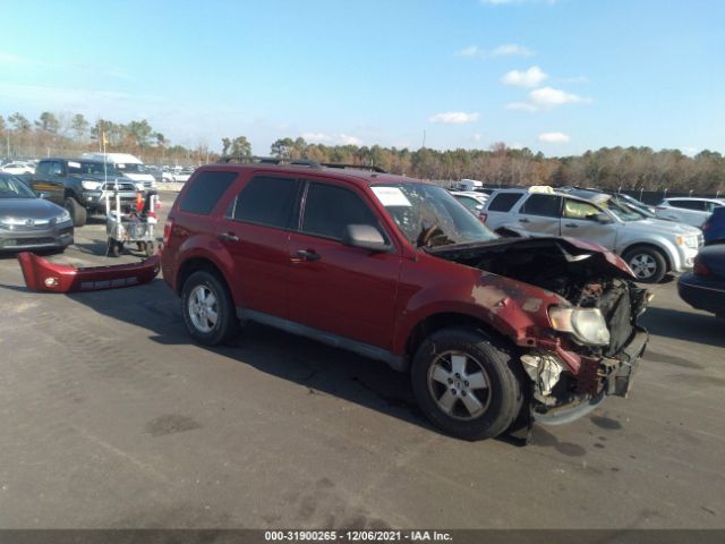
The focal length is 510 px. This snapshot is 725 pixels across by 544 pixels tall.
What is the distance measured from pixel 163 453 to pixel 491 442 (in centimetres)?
224

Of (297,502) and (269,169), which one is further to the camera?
(269,169)

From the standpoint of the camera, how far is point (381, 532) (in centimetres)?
271

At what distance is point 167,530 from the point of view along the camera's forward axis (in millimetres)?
2643

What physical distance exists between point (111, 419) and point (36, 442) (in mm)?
480

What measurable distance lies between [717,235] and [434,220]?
29.6ft

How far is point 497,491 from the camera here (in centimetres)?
309

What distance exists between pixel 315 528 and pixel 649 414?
3.04 m

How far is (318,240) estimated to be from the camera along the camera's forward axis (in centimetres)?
444

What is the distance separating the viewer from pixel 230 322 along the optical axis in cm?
519

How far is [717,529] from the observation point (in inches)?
111

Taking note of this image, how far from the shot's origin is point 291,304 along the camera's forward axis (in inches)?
183

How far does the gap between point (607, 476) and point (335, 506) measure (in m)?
1.78

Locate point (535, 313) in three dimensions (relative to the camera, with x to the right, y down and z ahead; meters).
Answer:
(1.14, 0.27, 3.39)

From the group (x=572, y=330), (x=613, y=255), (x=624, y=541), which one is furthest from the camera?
(x=613, y=255)

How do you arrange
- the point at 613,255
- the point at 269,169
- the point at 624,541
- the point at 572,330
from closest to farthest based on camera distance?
the point at 624,541
the point at 572,330
the point at 613,255
the point at 269,169

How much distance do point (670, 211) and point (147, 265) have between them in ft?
62.0

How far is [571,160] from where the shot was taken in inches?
2633

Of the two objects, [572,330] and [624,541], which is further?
[572,330]

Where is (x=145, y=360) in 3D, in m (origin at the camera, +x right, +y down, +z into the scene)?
(-2.08, 0.85, 4.89)

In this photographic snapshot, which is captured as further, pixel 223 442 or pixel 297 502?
pixel 223 442

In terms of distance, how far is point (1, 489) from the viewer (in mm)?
2904

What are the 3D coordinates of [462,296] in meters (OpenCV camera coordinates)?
(0.70, 0.17, 3.59)
